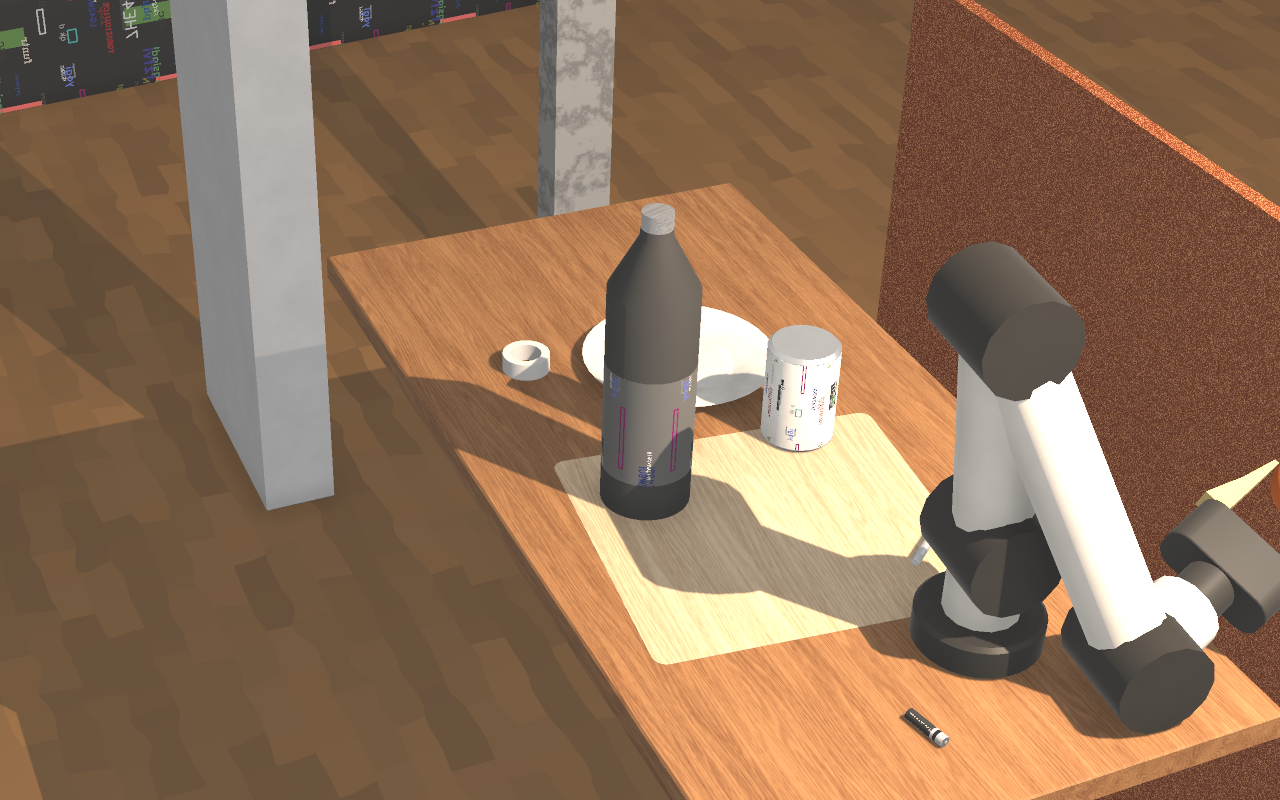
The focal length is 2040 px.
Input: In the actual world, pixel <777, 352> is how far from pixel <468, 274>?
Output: 0.47 m
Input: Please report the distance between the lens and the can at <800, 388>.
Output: 2.01 m
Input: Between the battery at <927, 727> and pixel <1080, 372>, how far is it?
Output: 0.78 m
